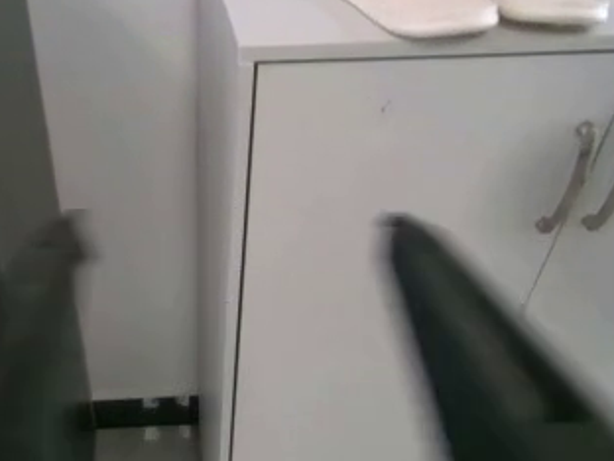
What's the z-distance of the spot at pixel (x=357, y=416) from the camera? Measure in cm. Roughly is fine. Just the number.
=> 61
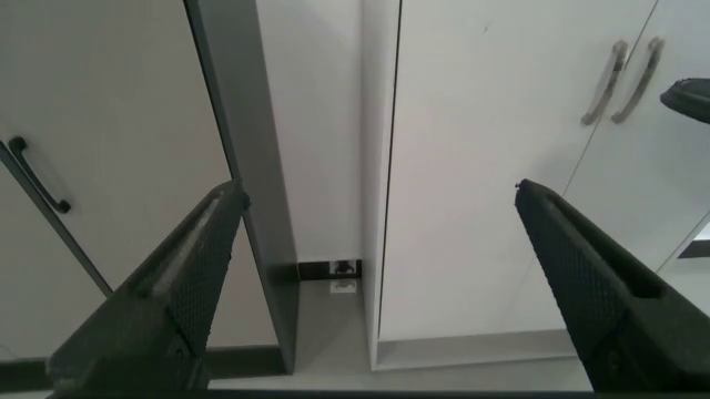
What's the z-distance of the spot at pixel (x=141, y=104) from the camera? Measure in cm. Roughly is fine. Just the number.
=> 37
